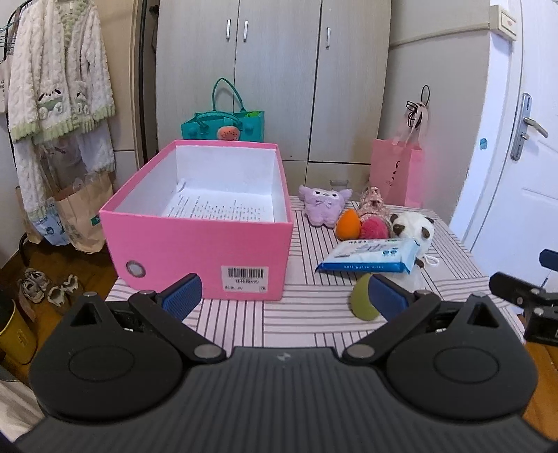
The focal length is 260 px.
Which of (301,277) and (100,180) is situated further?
(100,180)

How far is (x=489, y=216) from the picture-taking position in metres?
0.661

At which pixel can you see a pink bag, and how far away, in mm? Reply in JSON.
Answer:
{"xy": [396, 174], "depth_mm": 909}

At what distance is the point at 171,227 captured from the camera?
23.2 centimetres

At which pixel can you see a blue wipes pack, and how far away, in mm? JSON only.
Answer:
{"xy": [370, 256], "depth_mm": 305}

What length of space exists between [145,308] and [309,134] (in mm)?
1158

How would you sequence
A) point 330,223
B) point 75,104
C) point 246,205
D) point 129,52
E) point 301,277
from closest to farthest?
1. point 301,277
2. point 330,223
3. point 246,205
4. point 75,104
5. point 129,52

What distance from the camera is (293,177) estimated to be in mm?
1248

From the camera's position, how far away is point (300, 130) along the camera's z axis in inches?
44.68

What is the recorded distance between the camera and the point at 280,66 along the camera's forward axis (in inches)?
38.47

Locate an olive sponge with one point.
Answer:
[363,303]

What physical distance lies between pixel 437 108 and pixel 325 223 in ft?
2.173

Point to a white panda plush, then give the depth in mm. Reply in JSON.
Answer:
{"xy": [415, 226], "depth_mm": 359}

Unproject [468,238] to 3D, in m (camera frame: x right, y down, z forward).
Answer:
(0.622, 0.079, 0.708)

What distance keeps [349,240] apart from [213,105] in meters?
0.855

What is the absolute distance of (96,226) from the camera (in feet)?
3.257

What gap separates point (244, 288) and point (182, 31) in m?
1.080

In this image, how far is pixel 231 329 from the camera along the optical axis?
25.4 cm

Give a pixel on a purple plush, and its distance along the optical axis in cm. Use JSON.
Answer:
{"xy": [324, 205], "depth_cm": 45.0}

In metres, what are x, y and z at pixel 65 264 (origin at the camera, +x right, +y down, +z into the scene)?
(-1.239, 0.282, 1.078)

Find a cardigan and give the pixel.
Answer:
(59, 76)

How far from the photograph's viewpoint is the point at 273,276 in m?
0.271

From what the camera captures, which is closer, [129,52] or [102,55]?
[102,55]
